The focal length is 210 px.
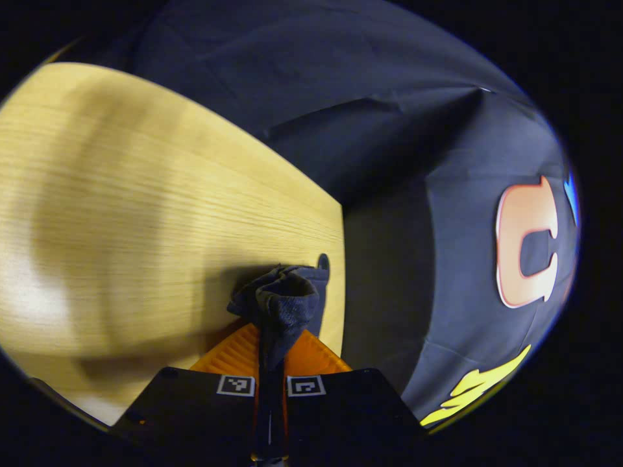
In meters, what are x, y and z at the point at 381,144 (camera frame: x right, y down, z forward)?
(0.153, -0.206, 0.378)

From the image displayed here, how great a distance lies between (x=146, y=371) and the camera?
0.059m

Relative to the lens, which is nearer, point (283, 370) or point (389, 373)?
point (283, 370)

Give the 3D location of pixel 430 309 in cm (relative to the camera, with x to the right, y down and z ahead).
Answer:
(23.9, 16.2, 33.2)

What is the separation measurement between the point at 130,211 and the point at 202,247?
5.3 centimetres

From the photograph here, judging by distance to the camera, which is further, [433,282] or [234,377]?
[433,282]

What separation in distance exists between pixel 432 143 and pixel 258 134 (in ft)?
1.184

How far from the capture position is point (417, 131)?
0.344m

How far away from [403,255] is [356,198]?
0.163m

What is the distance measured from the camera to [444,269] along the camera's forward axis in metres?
0.329

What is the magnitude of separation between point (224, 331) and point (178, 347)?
1.54 inches

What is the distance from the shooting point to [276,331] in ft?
0.324

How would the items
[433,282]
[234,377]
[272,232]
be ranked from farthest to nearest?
1. [433,282]
2. [272,232]
3. [234,377]

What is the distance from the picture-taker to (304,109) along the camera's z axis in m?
0.323

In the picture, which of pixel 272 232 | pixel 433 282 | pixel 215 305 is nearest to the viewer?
pixel 215 305

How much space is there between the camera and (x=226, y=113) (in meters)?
0.321

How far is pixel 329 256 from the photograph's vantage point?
0.344 m

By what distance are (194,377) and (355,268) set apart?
0.395 meters

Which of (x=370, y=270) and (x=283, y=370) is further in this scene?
(x=370, y=270)

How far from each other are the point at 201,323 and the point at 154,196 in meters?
0.091

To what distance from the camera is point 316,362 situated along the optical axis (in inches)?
3.45

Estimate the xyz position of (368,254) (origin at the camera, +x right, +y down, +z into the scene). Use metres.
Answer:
(0.117, 0.048, 0.413)

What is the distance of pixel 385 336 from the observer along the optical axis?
0.368 metres
